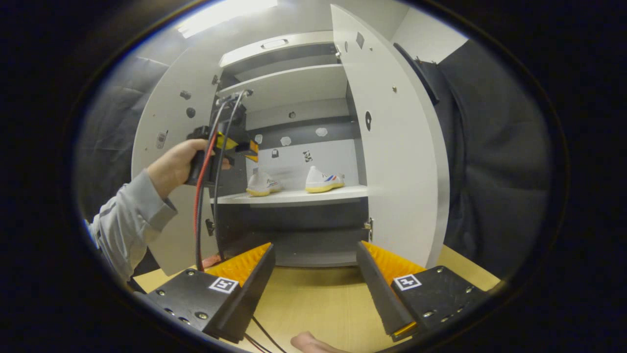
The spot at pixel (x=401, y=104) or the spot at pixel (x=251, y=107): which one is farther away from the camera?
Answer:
The spot at pixel (x=251, y=107)
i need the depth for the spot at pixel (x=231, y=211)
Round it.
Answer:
51cm
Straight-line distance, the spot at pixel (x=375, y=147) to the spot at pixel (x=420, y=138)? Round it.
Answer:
14cm
